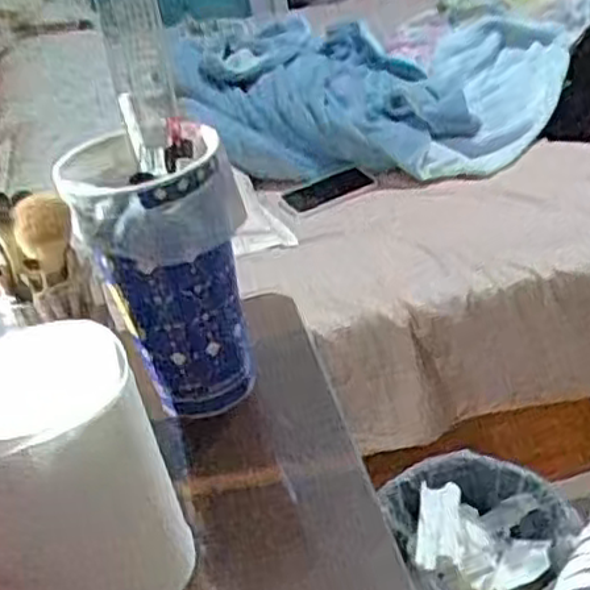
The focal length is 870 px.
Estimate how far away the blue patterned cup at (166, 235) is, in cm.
51.6
